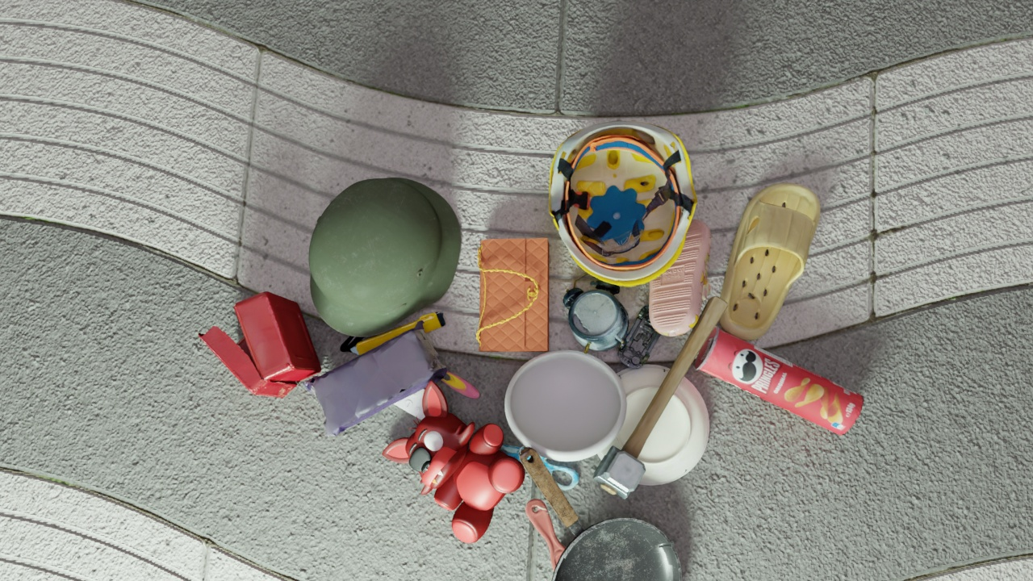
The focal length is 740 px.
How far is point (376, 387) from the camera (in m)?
1.09
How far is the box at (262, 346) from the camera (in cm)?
109.6
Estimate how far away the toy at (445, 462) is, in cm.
108.3
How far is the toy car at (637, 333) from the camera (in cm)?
113.3
